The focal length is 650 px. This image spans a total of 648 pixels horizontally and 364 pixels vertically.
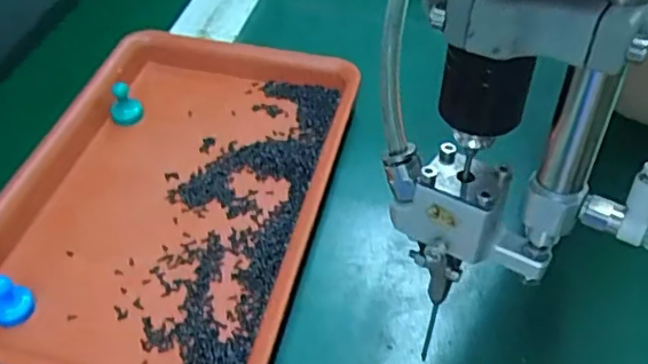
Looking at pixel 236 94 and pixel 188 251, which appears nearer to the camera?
pixel 188 251

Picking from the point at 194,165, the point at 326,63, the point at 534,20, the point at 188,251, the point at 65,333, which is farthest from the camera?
the point at 326,63

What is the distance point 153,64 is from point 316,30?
12.5 cm

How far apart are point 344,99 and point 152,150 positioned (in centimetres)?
11.7

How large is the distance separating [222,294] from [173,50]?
0.628ft

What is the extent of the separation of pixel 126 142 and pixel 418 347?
8.19 inches

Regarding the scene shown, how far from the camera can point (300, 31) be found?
482 millimetres

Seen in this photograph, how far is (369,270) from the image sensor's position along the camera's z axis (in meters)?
0.321

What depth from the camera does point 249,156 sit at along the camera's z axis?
36.9 centimetres

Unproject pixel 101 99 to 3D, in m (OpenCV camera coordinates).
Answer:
(-0.136, -0.051, 0.396)

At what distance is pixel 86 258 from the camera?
32.1 centimetres

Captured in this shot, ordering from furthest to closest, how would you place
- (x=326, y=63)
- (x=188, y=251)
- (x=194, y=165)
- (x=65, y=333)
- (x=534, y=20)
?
(x=326, y=63) > (x=194, y=165) > (x=188, y=251) > (x=65, y=333) > (x=534, y=20)

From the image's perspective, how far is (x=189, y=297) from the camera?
1.004ft

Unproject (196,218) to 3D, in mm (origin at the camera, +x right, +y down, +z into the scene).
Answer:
(-67, 19, 341)

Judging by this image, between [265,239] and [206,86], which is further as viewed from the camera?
[206,86]

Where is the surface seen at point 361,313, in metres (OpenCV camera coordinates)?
(0.017, 0.062, 0.304)

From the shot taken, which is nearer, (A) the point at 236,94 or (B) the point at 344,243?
(B) the point at 344,243

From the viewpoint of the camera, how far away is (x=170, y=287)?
0.310 meters

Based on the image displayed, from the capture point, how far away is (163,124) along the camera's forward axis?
39.7 cm

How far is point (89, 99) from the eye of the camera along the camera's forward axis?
0.390 meters

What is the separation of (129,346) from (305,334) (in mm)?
78

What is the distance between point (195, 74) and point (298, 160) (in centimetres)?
11.0

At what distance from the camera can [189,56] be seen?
1.400 ft
